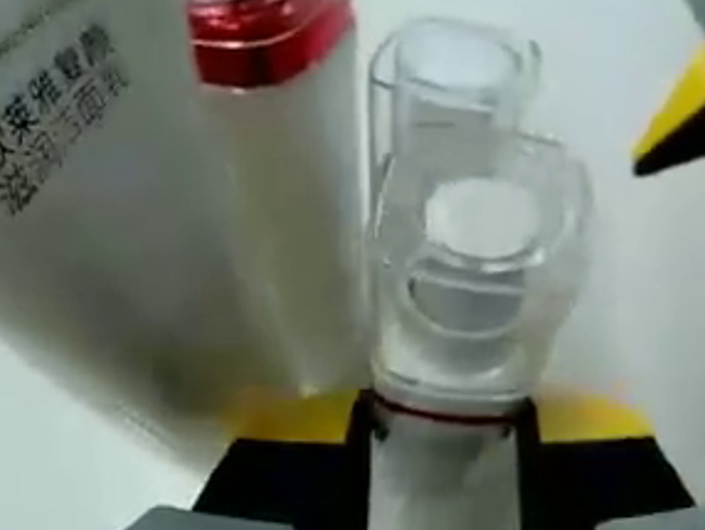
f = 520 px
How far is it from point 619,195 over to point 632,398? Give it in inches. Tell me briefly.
The actual distance between point 619,195 and point 632,398 is close to 4.0in.
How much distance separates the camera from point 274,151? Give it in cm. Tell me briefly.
In camera coordinates, point 274,151 has a depth of 9.1cm.
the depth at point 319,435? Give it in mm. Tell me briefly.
Point 319,435 is at a depth of 97mm.
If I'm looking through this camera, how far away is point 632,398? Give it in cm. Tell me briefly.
From the viewpoint of this photo, point 632,398 is 16.2cm away.
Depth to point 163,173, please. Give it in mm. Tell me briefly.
Point 163,173 appears at a camera distance of 67mm.
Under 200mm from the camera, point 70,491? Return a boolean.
True
